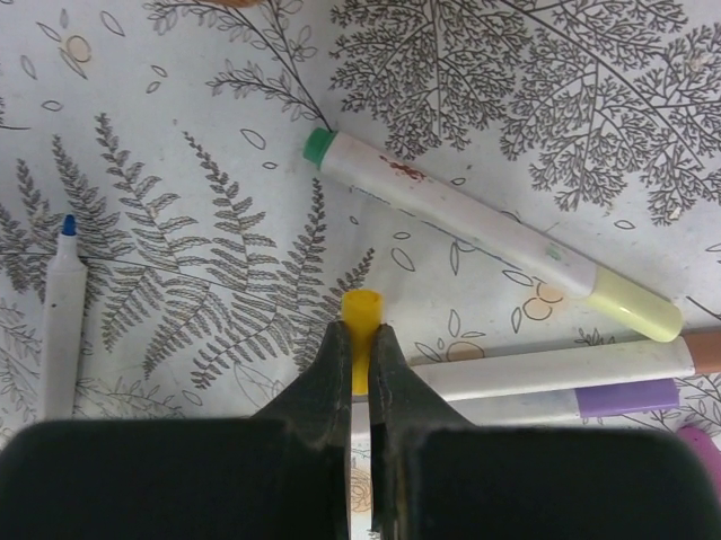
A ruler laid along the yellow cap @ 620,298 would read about 2.9 centimeters.
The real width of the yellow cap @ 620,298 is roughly 1.2 centimeters.
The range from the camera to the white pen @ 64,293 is 17.3 centimeters.
